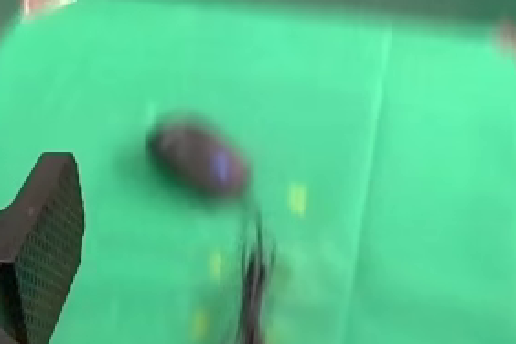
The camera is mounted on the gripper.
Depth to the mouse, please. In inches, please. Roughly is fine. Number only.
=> 27
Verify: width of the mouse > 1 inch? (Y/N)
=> Y
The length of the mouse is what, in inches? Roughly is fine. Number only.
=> 4
